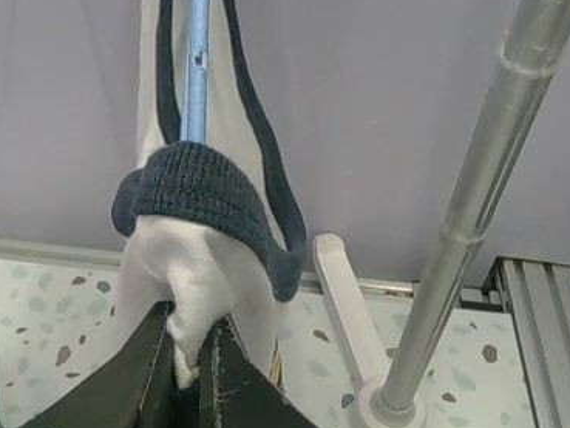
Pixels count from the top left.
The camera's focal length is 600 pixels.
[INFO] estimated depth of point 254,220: 12.9 centimeters
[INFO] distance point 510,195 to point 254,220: 49.0 centimeters
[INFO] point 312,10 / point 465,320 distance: 33.1 centimeters
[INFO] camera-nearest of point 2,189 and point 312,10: Point 312,10
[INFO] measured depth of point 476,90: 48.5 centimeters
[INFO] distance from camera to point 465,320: 59.5 centimeters
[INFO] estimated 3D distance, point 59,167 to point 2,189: 8.0 centimeters
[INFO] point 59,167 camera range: 56.9 centimeters
